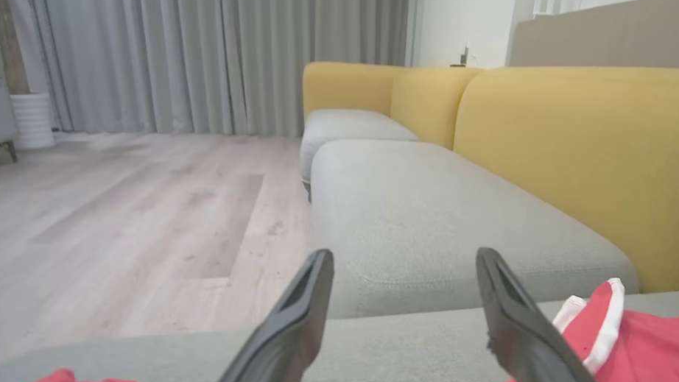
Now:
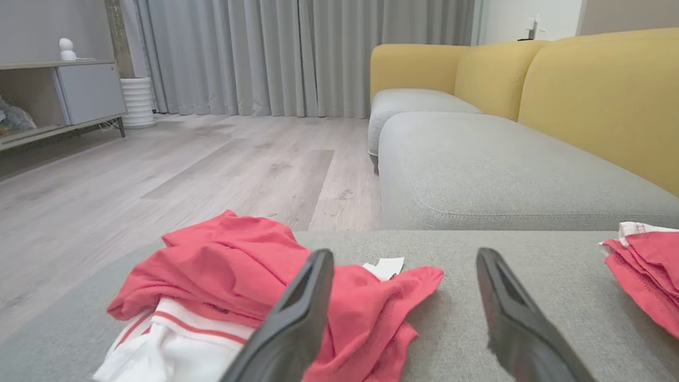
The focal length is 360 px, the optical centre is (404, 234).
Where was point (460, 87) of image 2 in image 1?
[396, 108]
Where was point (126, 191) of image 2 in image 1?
[10, 233]
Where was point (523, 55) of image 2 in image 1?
[457, 82]
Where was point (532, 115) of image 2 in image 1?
[467, 145]
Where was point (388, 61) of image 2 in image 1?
[321, 80]
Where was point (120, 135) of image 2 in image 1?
[11, 159]
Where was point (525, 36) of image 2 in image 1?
[457, 61]
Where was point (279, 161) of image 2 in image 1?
[200, 189]
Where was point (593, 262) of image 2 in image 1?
hidden
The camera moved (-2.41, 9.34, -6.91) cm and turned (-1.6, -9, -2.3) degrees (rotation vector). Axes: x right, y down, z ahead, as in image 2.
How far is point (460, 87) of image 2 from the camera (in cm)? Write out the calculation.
In image 1: (396, 108)
Lens distortion: small
Corrected for the turn = (396, 108) rotated by (1.6, 9, 2.3) degrees = (458, 96)
Disparity in y = 96 − 87 = 9 px, too small to triangulate
Depth by eye ≈ 250.2 cm
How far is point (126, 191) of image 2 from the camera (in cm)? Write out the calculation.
In image 1: (10, 233)
Lens distortion: too large to triangulate
Depth by eye ≈ 153.4 cm
